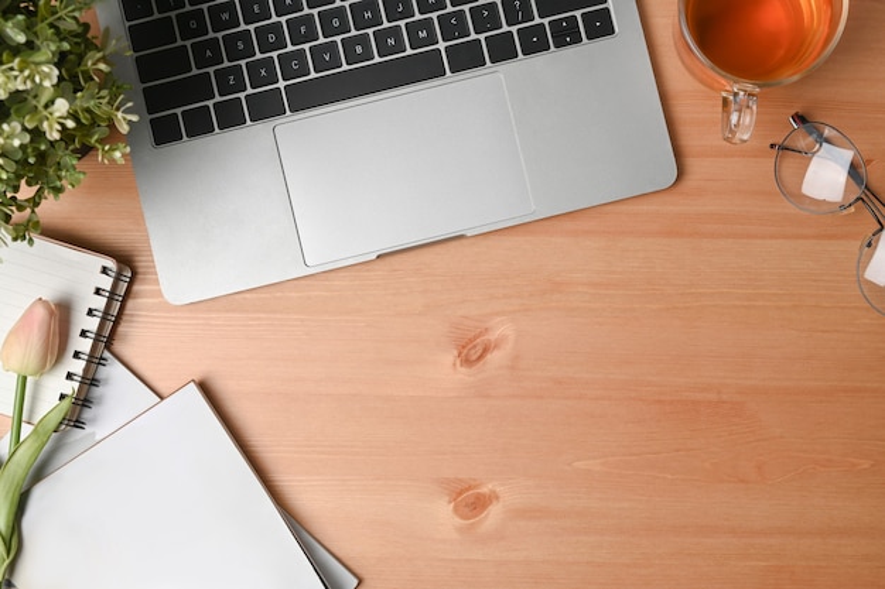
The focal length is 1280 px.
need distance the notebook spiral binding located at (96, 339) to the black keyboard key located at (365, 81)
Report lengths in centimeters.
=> Around 21.7 cm
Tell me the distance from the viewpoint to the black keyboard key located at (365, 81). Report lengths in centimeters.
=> Around 73.4 cm
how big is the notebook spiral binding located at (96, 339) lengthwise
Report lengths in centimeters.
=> Around 9.5 cm
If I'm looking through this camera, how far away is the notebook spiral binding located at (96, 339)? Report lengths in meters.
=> Around 0.746 m
